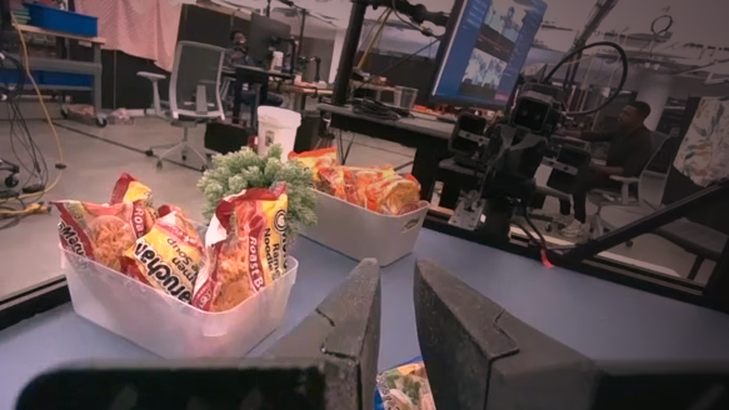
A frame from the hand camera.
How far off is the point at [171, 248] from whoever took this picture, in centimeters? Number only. 33.6
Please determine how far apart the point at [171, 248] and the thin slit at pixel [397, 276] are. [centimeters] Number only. 30.2
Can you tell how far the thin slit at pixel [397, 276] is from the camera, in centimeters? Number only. 55.0
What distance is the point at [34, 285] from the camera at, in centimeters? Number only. 36.8
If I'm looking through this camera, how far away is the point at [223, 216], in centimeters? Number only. 31.4
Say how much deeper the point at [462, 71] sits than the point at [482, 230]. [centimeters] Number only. 32.8
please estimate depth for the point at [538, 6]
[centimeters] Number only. 132.7
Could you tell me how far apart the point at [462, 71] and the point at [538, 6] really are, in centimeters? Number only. 50.2
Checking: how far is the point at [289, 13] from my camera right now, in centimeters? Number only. 460.7
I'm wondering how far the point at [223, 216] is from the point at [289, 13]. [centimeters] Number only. 488.5
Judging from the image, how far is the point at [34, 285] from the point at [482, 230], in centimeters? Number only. 64.3
